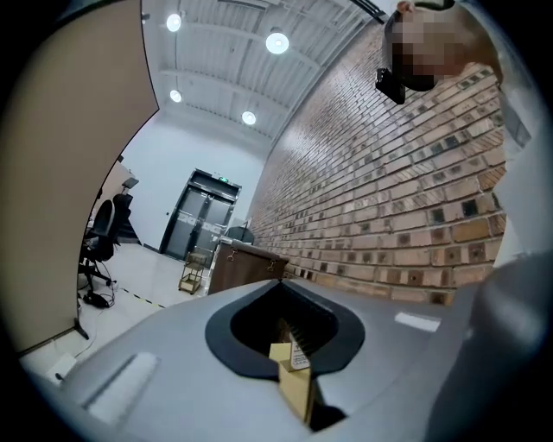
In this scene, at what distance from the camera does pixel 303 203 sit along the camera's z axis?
1062 mm

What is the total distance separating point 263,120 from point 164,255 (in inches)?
244.98

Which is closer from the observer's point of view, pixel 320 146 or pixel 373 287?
pixel 373 287

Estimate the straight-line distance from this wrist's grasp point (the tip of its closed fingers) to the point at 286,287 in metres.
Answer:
0.010

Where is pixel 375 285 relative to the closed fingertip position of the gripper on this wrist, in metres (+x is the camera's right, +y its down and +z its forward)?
(0.331, 0.176, 0.250)

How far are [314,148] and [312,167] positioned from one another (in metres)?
0.258

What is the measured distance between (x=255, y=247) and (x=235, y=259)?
124mm

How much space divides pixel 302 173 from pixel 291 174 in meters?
0.334

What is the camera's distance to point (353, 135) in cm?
71.2

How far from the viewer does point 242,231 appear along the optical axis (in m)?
2.142

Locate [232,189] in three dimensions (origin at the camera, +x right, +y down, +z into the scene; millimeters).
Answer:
(-1708, -1120, 4694)

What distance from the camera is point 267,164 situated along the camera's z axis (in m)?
4.435

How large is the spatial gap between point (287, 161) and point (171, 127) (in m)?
5.556

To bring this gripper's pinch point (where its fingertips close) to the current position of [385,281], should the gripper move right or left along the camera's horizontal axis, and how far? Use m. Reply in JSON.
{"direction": "right", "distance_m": 0.350}

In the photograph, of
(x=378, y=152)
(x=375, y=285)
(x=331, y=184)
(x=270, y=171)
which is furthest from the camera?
(x=270, y=171)

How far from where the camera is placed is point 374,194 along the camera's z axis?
48.7 centimetres

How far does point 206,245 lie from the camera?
4067 mm

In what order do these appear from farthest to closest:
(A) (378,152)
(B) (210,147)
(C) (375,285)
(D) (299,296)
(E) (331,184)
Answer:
(B) (210,147), (E) (331,184), (A) (378,152), (C) (375,285), (D) (299,296)

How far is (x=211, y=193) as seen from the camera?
14.391 feet

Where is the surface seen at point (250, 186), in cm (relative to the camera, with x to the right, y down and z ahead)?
(-105.6, -128.7, 490.7)

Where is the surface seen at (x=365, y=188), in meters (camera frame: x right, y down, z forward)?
(0.416, -0.144, 0.537)

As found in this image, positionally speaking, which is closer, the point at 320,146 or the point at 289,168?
the point at 320,146

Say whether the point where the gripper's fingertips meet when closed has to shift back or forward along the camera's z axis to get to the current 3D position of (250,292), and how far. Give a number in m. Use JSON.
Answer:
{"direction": "back", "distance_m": 0.020}

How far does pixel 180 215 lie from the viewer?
3.857 meters

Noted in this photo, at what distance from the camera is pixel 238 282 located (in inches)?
24.71

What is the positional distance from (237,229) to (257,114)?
4835mm
